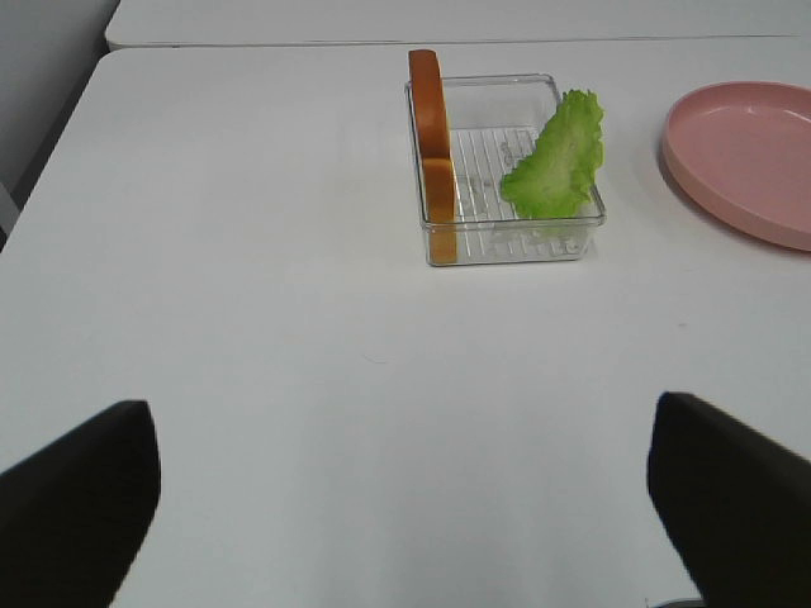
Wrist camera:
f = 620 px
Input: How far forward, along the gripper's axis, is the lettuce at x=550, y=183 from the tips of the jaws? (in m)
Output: 0.410 m
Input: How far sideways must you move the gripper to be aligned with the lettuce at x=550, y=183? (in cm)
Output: Right by 12.8 cm
